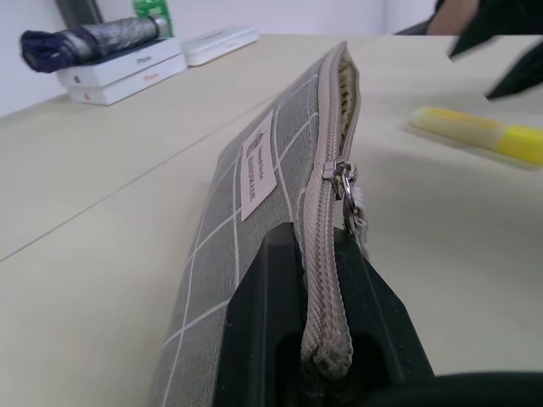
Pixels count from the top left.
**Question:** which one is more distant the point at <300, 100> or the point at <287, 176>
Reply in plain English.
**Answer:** The point at <300, 100> is deeper.

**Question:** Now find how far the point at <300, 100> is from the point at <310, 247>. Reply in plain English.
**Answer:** They're about 89 millimeters apart.

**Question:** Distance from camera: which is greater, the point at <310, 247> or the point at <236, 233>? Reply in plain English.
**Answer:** The point at <236, 233> is farther.

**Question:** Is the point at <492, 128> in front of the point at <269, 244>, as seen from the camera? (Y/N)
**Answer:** N

